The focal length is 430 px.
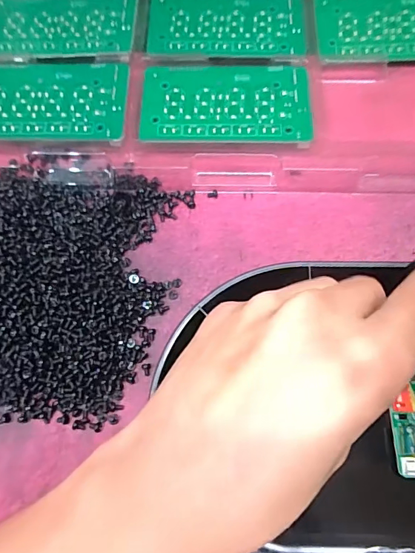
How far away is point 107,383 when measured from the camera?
223mm

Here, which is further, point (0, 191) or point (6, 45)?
point (6, 45)

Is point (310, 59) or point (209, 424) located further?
point (310, 59)

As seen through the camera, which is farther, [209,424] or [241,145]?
[241,145]

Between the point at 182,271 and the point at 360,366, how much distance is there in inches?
5.53

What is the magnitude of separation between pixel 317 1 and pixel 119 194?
0.201m

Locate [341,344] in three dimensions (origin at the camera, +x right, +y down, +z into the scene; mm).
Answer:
(39, 20, 127)

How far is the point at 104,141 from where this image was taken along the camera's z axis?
0.867ft

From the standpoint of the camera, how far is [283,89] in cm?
27.7

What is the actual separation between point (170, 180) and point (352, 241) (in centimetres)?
11.5

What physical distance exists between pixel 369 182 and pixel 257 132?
2.97 inches

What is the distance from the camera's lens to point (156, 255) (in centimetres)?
25.2

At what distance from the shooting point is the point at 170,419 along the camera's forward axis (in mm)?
140

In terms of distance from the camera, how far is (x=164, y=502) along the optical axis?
0.423 feet

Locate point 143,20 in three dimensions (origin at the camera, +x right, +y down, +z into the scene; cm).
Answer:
(-4.5, -17.7, 29.7)

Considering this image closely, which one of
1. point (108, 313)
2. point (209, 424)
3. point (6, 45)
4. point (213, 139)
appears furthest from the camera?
point (6, 45)

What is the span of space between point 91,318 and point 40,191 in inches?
3.50

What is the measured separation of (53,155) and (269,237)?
0.147 m

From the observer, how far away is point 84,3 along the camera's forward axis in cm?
30.5

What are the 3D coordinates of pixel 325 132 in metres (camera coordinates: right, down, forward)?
(0.074, -0.091, 0.273)

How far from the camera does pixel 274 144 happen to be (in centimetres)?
26.7

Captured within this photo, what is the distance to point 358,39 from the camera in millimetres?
295

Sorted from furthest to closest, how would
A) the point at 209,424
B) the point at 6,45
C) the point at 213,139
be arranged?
the point at 6,45 > the point at 213,139 > the point at 209,424
